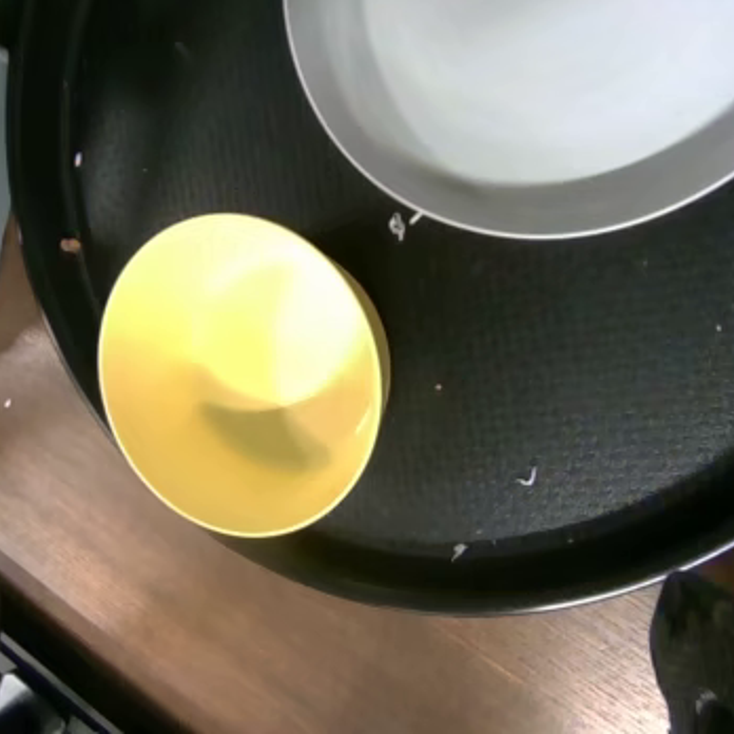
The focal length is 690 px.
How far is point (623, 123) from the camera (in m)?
0.230
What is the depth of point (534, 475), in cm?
26.1
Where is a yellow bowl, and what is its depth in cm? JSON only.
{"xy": [245, 344], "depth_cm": 29.9}
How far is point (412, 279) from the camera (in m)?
0.270
